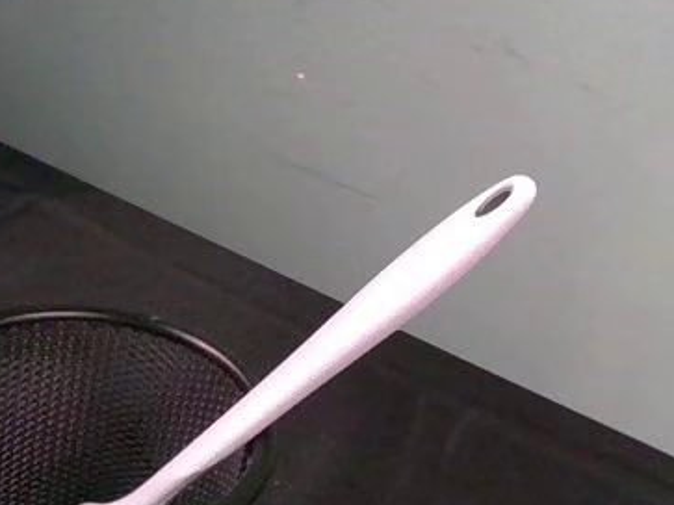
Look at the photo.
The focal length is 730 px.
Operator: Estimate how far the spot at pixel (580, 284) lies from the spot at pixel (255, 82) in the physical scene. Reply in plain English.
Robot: Going straight from the spot at pixel (255, 82) to the spot at pixel (580, 284) covers 391 millimeters.
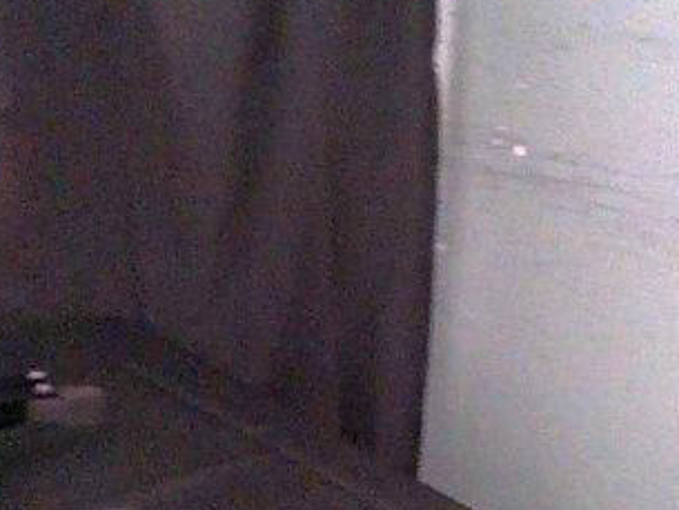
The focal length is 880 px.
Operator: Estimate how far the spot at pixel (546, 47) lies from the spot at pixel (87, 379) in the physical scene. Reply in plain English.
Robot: Going straight from the spot at pixel (87, 379) to the spot at pixel (546, 47) covers 508 millimeters.
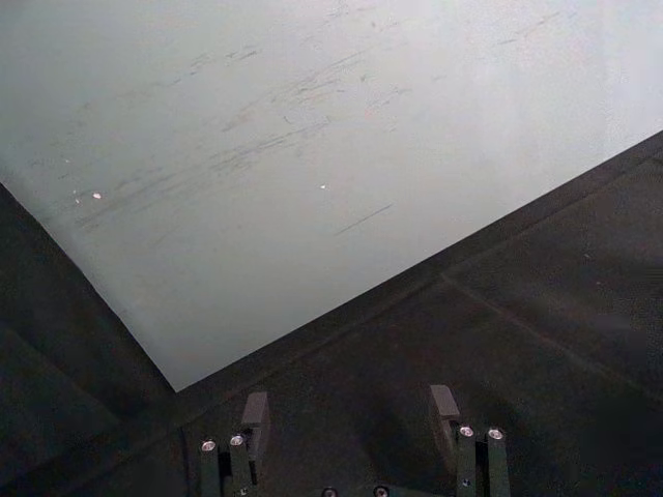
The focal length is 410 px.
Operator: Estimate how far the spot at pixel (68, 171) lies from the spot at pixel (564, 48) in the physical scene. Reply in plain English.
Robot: Going straight from the spot at pixel (564, 48) to the spot at pixel (68, 171) covers 912 millimeters.
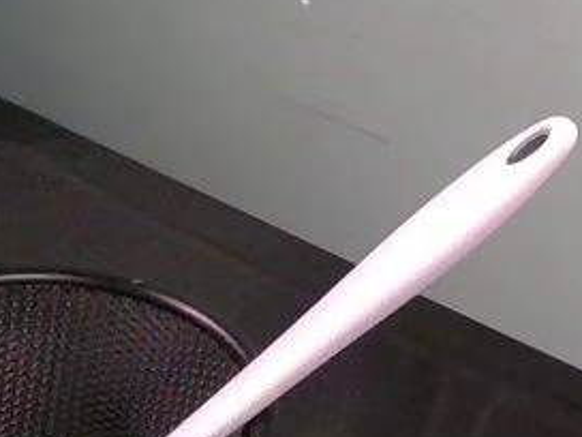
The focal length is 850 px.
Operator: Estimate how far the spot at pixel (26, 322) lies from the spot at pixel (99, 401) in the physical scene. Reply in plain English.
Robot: Going straight from the spot at pixel (99, 401) to the spot at pixel (26, 322) covers 29 millimeters.
